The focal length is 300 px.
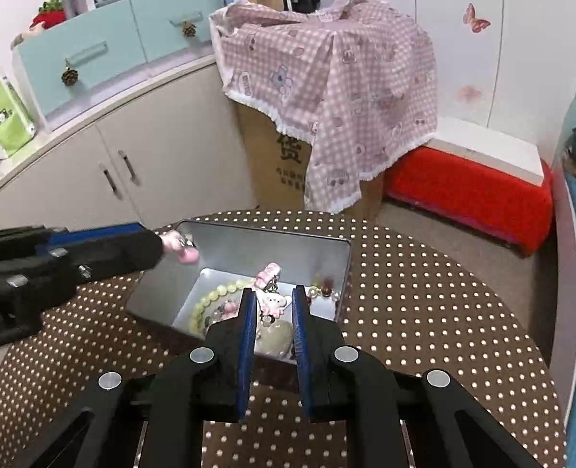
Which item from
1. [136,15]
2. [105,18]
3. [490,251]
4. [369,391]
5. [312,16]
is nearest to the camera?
[369,391]

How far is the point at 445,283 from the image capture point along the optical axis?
242 mm

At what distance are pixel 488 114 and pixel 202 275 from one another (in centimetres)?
141.8

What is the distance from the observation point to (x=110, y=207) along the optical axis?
0.77 meters

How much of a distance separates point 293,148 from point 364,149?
0.25 meters

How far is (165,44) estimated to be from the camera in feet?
2.58

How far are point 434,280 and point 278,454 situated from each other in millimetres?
194

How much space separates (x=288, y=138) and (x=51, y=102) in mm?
767

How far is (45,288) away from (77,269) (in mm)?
23

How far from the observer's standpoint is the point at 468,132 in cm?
107.4

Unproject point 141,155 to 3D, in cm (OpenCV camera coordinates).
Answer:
(-43.9, -23.7, 79.7)

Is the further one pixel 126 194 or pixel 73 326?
pixel 126 194

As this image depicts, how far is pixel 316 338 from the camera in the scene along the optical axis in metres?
0.09

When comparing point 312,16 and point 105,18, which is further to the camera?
point 312,16

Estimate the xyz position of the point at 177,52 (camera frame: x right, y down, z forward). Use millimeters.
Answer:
(-371, -626, 836)

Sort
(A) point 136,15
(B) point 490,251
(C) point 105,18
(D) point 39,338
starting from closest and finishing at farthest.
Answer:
1. (D) point 39,338
2. (C) point 105,18
3. (A) point 136,15
4. (B) point 490,251

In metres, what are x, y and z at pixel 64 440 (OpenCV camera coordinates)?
(-0.050, 0.048, 0.041)

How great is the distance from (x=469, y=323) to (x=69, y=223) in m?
0.90

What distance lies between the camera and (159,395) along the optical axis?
0.06 m

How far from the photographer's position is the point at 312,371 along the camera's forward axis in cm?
7.6

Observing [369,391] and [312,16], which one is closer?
[369,391]

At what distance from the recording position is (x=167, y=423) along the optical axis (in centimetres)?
5.2

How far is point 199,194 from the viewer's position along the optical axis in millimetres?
1052
